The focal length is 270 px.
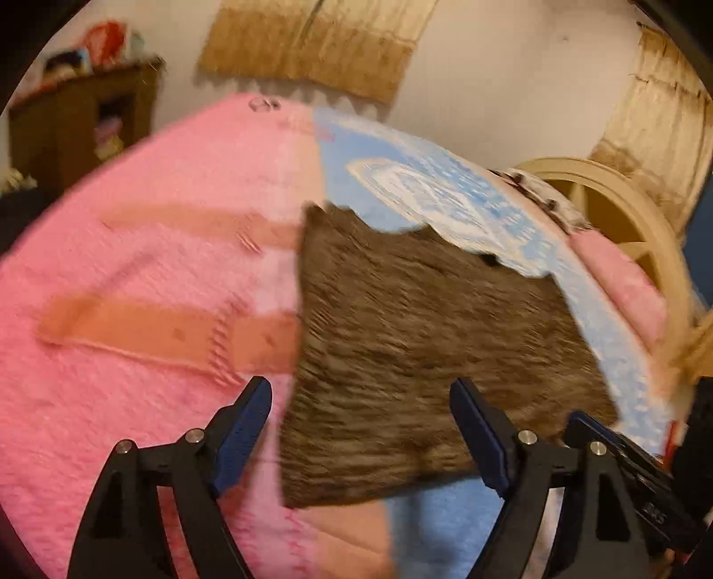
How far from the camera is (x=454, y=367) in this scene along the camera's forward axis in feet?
0.585

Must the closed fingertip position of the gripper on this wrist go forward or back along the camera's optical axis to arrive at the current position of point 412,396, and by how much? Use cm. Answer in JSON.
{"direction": "forward", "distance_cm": 2.6}

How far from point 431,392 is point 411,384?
0.051 ft

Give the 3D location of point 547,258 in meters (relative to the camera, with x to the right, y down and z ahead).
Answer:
(0.459, -0.112, 0.538)

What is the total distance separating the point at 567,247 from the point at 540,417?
0.939 metres

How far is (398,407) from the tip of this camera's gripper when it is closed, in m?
0.038

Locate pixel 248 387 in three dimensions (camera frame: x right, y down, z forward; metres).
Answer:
(-0.043, 0.032, 0.098)

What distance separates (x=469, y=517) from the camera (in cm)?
11.6

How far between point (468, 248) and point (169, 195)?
376mm

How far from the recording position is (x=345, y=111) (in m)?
1.686

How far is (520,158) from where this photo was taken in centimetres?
160.6

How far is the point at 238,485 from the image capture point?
0.092 metres

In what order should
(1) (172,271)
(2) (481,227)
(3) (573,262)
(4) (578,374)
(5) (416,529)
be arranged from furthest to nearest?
1. (3) (573,262)
2. (2) (481,227)
3. (4) (578,374)
4. (1) (172,271)
5. (5) (416,529)

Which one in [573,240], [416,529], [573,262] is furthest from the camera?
[573,240]

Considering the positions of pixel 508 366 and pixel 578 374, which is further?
pixel 578 374

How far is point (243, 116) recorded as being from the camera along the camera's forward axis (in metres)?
0.517

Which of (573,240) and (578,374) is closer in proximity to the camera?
(578,374)

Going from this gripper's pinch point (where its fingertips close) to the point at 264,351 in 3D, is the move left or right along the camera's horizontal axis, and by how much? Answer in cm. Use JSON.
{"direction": "left", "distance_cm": 5.2}

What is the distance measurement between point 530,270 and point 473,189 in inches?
15.47

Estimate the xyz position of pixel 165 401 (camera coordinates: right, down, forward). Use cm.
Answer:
(-9.1, 4.6, 10.1)

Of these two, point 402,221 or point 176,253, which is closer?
point 176,253

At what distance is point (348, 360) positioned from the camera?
15.0 cm

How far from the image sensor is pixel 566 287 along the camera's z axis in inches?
18.09

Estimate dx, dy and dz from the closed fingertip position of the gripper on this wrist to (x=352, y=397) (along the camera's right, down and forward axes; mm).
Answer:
(-2, 15, 11)

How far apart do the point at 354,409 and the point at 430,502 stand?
0.232ft

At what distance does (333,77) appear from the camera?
1.414 m

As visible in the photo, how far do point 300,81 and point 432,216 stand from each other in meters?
1.874
